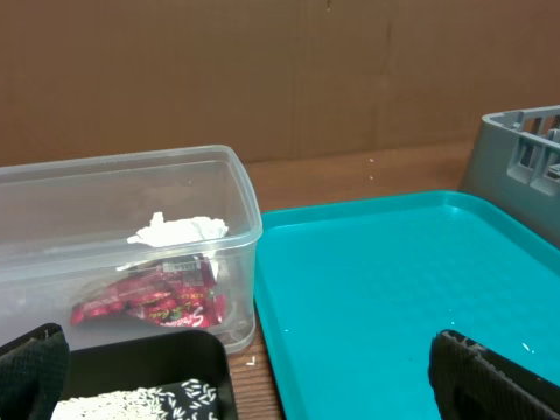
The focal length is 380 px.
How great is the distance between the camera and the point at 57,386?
0.09 m

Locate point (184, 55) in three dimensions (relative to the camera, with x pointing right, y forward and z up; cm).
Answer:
(-13.5, 52.7, 21.9)

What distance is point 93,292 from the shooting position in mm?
239

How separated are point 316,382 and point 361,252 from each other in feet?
0.55

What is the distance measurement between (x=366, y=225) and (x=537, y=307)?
178 mm

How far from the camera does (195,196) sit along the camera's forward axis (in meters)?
0.41

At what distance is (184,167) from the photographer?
393 millimetres

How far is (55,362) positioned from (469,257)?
40.3 centimetres

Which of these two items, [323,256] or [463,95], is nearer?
[323,256]

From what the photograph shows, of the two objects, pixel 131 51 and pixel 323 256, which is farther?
pixel 131 51

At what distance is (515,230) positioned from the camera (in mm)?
432

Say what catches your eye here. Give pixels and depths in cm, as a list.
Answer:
- teal tray [401, 280]: 37.2 cm
- tub [86, 223]: 39.9 cm
- wrapper [156, 307]: 25.9 cm

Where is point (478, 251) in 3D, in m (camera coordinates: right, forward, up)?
(0.208, 0.412, -0.043)

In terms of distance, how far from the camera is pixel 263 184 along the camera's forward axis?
0.56 m

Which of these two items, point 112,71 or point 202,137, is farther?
point 202,137

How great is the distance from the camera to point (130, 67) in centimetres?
51.9

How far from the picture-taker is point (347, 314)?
1.093 ft

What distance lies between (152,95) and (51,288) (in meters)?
0.39
